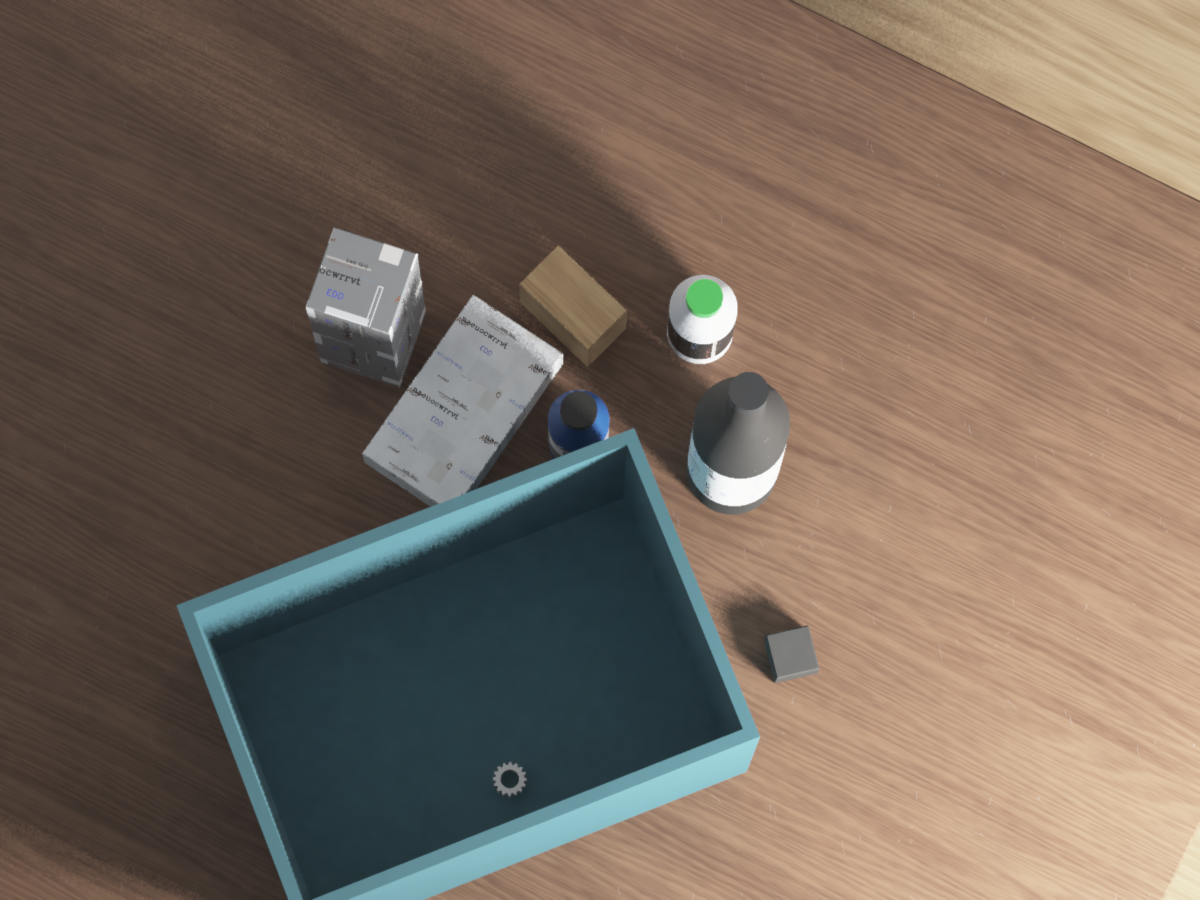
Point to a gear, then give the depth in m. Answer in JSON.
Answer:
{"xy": [509, 790], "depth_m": 3.110}

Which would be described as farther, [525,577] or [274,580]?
[525,577]

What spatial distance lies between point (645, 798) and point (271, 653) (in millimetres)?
348

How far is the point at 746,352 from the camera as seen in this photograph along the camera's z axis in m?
3.207

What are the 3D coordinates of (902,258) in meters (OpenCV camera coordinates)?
(0.256, -0.162, 3.225)

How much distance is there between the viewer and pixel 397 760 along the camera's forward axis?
10.272ft

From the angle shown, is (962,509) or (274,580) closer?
(274,580)

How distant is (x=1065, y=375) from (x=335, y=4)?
2.293 feet

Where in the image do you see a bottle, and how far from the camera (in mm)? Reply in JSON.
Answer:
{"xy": [737, 444], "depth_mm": 2969}

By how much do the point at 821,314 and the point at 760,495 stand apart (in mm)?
182

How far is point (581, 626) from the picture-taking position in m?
3.155

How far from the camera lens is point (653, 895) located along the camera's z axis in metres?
3.113

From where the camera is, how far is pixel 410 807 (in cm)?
312.3

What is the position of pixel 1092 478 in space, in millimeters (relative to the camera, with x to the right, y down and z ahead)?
(412, 24, 3188)

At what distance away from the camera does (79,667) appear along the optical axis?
3147 millimetres

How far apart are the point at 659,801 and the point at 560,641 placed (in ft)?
0.532

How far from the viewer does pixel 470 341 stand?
316.6cm

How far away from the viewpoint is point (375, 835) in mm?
3118
